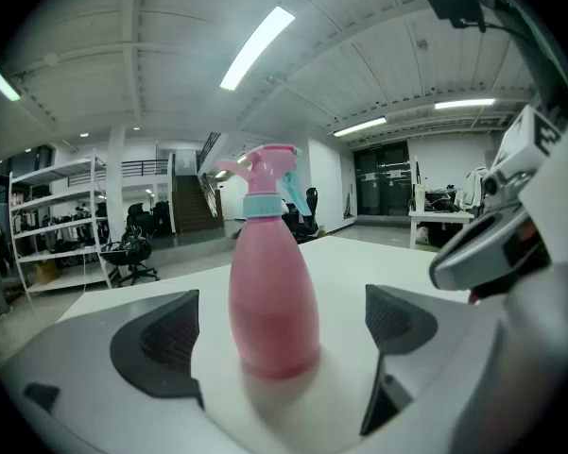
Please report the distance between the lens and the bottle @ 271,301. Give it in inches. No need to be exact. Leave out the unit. 4
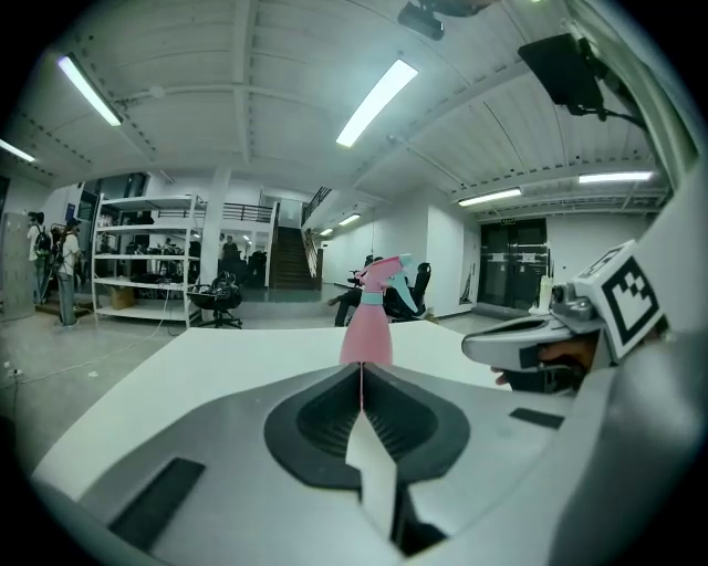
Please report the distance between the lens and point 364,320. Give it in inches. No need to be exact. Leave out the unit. 8
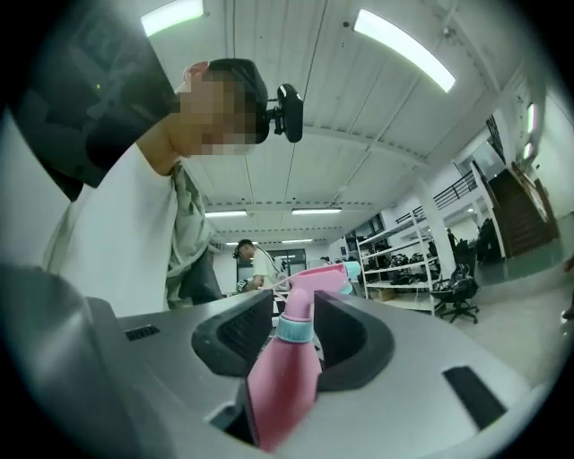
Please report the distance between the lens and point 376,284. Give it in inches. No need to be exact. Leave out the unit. 120
